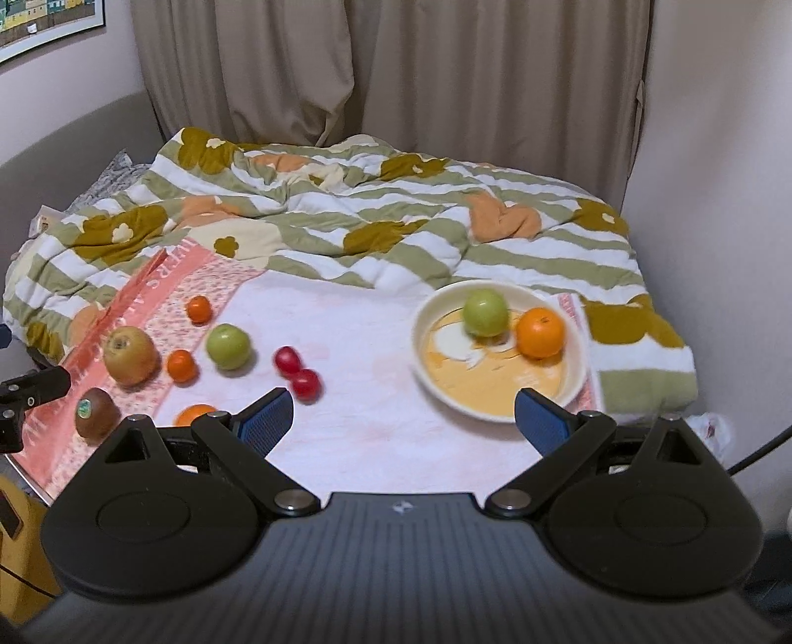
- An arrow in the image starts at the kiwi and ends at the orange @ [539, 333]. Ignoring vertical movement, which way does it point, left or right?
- Right.
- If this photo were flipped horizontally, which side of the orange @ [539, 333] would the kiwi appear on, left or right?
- Right.
